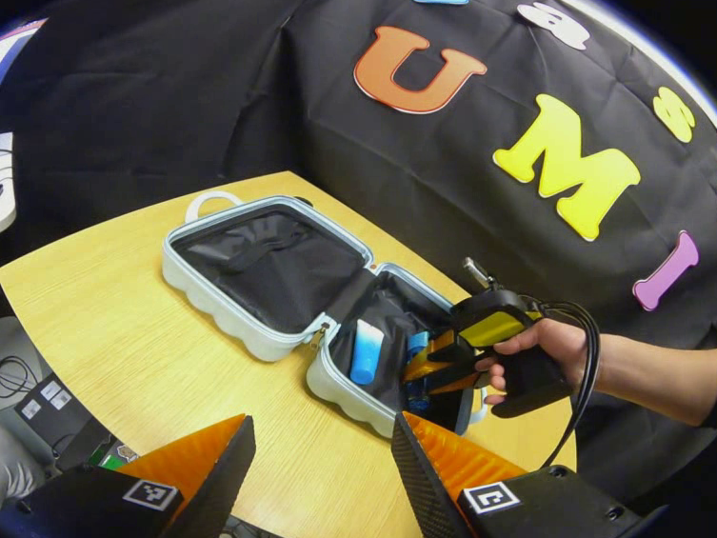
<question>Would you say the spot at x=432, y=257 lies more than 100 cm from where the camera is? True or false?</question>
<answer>False</answer>
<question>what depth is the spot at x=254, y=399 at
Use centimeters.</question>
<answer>Roughly 29.2 cm</answer>
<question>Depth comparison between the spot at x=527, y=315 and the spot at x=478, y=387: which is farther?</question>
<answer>The spot at x=478, y=387</answer>
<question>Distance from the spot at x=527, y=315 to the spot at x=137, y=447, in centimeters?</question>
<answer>Roughly 40.7 cm</answer>
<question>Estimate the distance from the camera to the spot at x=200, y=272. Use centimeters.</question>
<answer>Roughly 33.2 cm</answer>
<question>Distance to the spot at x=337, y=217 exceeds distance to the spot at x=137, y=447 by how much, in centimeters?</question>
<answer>Roughly 58.2 cm</answer>
